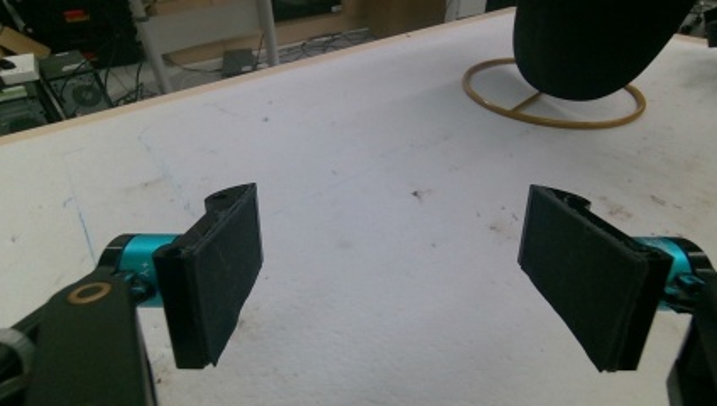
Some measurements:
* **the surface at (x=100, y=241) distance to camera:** 200 mm.
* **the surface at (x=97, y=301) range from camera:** 60 mm.
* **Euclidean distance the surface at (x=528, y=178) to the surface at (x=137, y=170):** 266 mm.
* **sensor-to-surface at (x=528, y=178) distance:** 241 mm.
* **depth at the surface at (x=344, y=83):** 372 mm.
